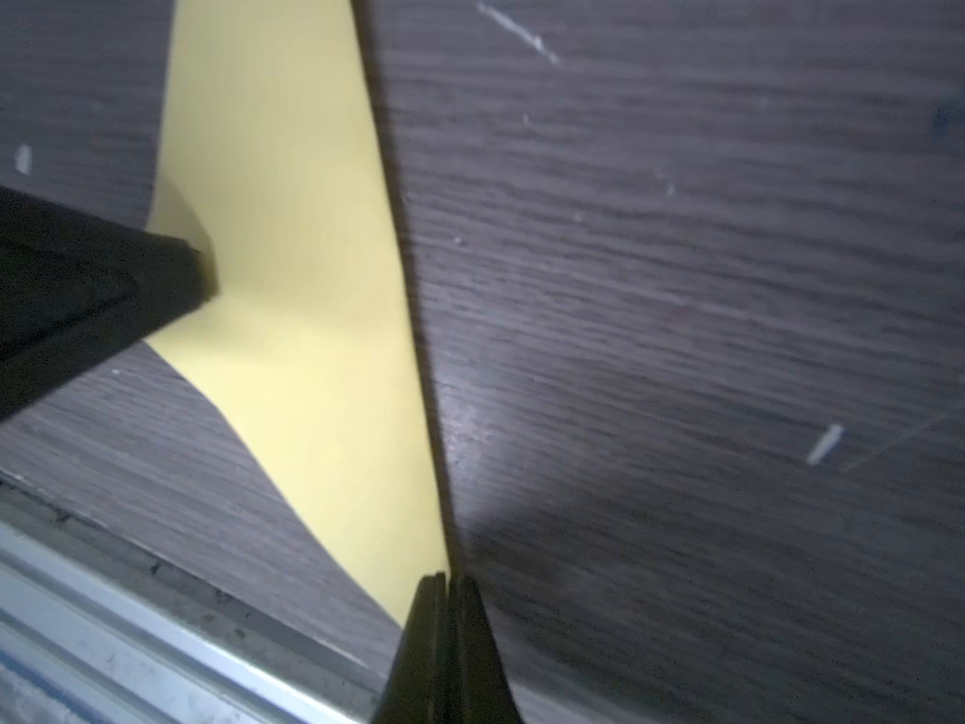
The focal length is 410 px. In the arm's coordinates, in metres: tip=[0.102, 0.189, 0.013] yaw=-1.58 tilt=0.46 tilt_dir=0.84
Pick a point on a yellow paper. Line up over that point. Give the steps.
Yellow paper: pixel (293, 350)
Going straight down, the gripper lands at: (470, 577)
Offset right in the image ≈ -0.049 m
Offset up in the image ≈ 0.052 m
Image right, in the arm's axes = (cos(yaw), sin(yaw)) = (cos(-1.58), sin(-1.58)) = (-0.009, -1.000)
Image up, in the arm's axes = (-sin(yaw), cos(yaw)) = (1.000, -0.009)
Move = offset right * image right + offset up * image up = -0.049 * (-0.009, -1.000) + 0.052 * (1.000, -0.009) = (0.052, 0.049) m
Goal = tip + move = (0.102, 0.189) + (0.052, 0.049) = (0.154, 0.238) m
Distance to move = sqrt(0.052^2 + 0.049^2) = 0.071 m
Lined up to begin with (within 0.02 m)? 0.071 >= 0.02, so no
